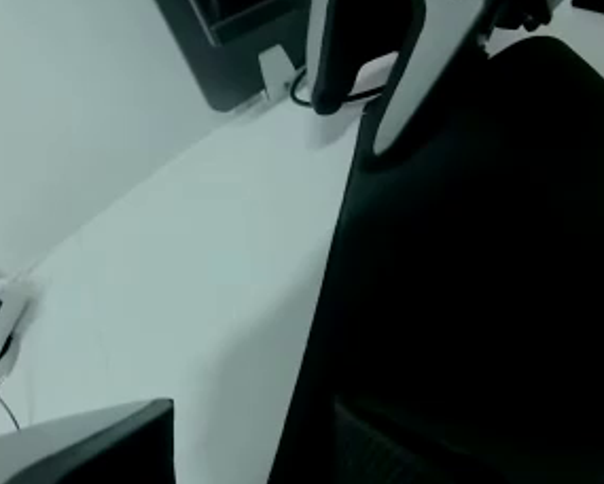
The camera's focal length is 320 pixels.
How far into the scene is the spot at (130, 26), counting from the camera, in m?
I'd estimate 0.301 meters.
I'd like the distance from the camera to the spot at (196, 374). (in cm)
Its depth is about 15.9 centimeters.
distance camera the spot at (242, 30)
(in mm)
I'd estimate 225 millimeters.
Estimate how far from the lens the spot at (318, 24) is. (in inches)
Roughly 6.7 inches.
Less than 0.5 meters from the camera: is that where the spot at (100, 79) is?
yes
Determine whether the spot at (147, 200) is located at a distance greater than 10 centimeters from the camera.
yes
